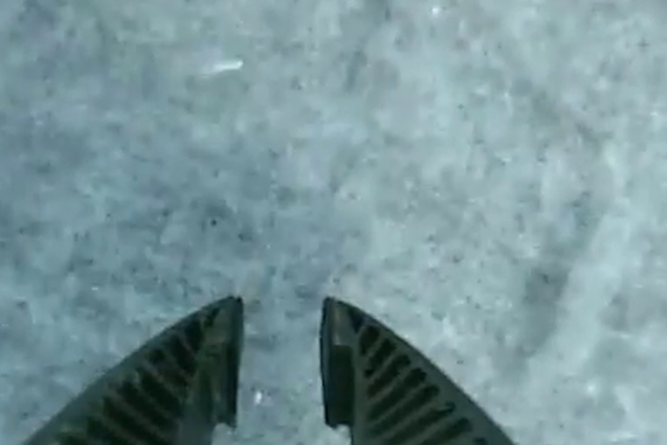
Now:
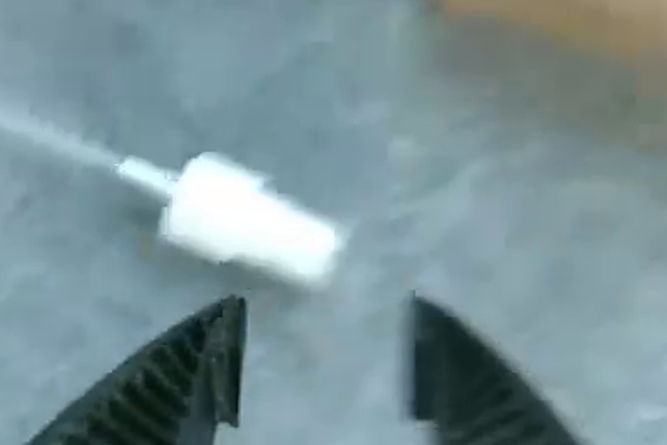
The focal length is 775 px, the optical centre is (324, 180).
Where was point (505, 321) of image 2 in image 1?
out of view
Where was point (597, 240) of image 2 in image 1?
out of view
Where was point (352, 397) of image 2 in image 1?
out of view
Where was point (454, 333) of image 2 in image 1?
on the gripper
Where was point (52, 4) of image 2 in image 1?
out of view
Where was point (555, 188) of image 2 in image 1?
out of view
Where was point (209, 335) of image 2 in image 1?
on the gripper
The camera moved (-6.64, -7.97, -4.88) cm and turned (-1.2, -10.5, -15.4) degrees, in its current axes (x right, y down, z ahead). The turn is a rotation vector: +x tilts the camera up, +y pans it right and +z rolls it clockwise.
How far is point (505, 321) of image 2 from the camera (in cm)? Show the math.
Match in image 1: out of view, so can't triangulate
Depth by eye ≈ 19.3 cm
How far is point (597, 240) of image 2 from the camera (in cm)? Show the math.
Match in image 1: out of view, so can't triangulate
Depth by eye ≈ 19.4 cm
